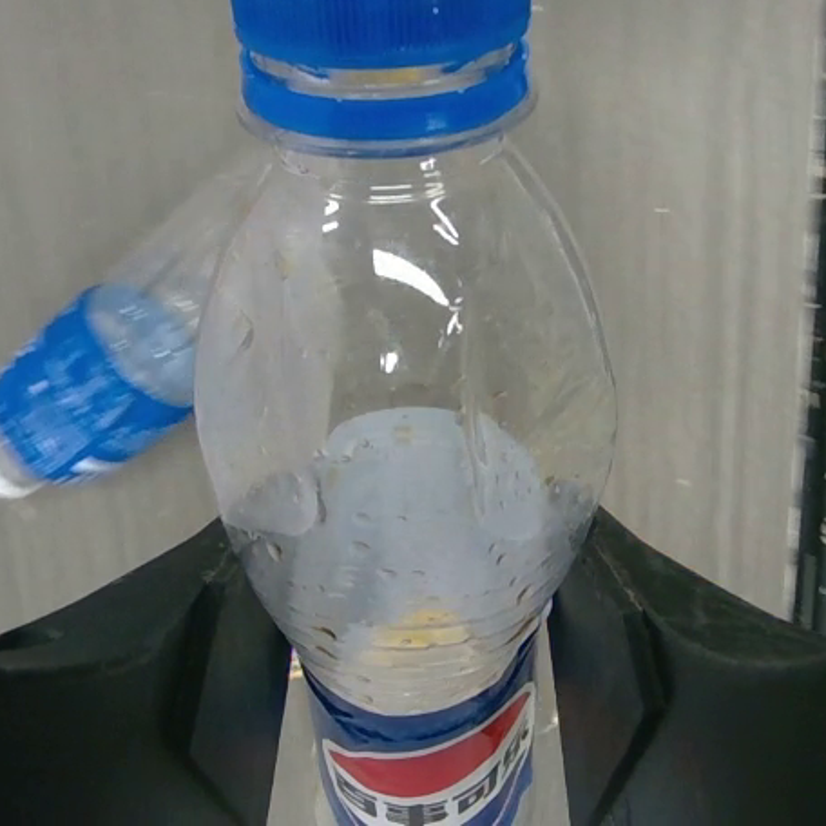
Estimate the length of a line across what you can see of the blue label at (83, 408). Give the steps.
True size ≈ 6.1 cm
Endpoints: (30, 342), (125, 461)
Apparent size = sqrt((125 - 30)^2 + (461 - 342)^2) = 152 px
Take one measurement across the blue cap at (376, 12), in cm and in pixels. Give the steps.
True size ≈ 2.8 cm
Endpoints: (232, 12), (529, 12)
Apparent size = 529 - 232 = 297 px
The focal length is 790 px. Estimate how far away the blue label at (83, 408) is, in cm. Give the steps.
Depth = focal length * true size / apparent size = 790 * 6.1 / 152 = 31.7 cm
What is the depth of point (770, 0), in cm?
28.9
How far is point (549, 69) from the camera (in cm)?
30.7
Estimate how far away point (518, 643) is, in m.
0.11
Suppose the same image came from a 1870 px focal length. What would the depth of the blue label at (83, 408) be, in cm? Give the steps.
Depth = focal length * true size / apparent size = 1870 * 6.1 / 152 = 75.0 cm
